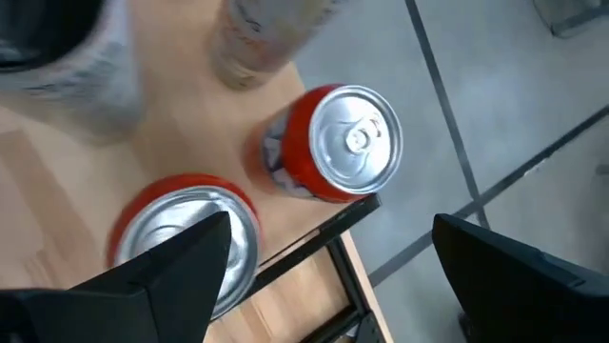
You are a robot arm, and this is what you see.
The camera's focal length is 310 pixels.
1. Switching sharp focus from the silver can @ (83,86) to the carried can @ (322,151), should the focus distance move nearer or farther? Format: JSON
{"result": "farther"}
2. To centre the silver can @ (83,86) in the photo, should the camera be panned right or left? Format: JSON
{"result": "left"}
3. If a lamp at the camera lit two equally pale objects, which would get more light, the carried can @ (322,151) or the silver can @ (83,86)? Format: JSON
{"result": "the silver can"}
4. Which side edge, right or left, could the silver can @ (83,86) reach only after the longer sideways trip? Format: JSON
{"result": "right"}
